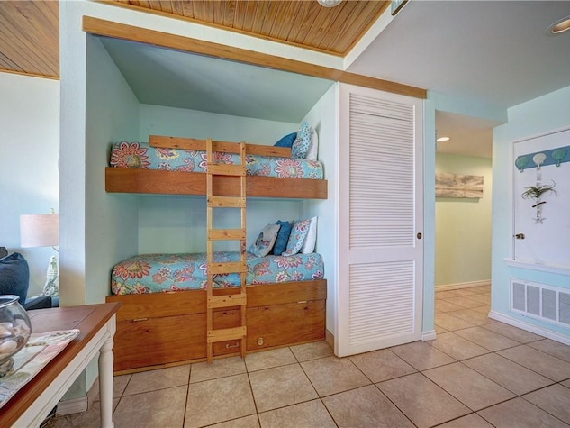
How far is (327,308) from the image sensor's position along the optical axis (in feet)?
7.04

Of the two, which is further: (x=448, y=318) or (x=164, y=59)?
(x=448, y=318)

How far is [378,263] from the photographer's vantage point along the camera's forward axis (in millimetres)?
2082

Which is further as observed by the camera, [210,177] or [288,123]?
[288,123]

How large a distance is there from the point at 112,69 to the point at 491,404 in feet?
12.1

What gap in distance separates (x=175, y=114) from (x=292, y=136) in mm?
1455

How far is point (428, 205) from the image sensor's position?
2263mm

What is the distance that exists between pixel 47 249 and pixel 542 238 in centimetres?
512

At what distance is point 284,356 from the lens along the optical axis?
6.32ft

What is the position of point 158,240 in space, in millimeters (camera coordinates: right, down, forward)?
(-1470, 302, 2562)

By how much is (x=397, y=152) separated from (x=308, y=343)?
2023mm

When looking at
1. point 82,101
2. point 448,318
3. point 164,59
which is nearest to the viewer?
point 82,101

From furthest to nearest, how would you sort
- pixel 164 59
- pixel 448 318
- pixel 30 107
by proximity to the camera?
pixel 448 318
pixel 30 107
pixel 164 59

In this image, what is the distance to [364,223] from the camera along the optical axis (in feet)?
6.71

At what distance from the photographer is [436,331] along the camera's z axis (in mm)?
2420

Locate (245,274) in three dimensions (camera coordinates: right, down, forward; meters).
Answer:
(-0.34, 0.51, 1.88)

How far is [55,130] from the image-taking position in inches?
87.6

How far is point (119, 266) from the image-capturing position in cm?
176

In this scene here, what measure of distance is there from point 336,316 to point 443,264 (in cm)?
291

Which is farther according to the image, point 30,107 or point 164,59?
point 30,107

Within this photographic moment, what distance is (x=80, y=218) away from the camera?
1418 mm

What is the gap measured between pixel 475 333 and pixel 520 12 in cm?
276

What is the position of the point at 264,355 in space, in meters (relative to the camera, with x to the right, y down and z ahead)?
(-0.18, 1.23, 1.94)
